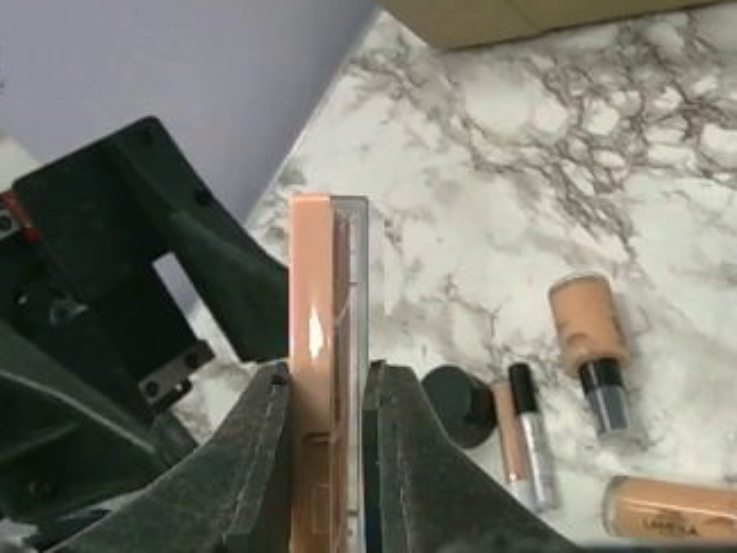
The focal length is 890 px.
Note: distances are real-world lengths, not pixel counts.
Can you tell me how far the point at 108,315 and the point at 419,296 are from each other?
33.8 cm

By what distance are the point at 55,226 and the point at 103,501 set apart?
3.94 inches

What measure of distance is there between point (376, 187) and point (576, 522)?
0.324 m

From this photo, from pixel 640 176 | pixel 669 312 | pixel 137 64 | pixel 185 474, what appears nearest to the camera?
pixel 185 474

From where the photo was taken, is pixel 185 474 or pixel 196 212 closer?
pixel 185 474

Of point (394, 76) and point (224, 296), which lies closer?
point (224, 296)

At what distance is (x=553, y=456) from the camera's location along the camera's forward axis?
1.685 feet

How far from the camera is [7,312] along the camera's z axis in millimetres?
303

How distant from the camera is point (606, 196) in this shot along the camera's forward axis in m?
0.560

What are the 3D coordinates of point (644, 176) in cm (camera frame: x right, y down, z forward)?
(17.1, -6.2, 54.8)

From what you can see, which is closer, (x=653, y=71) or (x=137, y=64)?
(x=653, y=71)

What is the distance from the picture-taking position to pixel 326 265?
5.61 inches

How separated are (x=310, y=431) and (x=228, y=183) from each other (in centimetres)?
72.2

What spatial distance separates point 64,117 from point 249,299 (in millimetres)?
488

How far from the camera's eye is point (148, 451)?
24.5cm

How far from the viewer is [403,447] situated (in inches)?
4.11

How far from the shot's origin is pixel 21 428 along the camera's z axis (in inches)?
10.80

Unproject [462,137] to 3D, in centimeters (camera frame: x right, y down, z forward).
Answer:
(7.1, -10.4, 66.8)

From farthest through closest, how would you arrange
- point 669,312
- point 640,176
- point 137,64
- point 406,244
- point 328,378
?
point 137,64 > point 406,244 > point 640,176 > point 669,312 > point 328,378

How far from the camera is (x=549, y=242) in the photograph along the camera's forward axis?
57.7 centimetres

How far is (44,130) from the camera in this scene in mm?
727

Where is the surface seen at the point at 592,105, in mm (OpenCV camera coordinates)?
(151, -115, 596)

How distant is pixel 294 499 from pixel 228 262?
189 mm
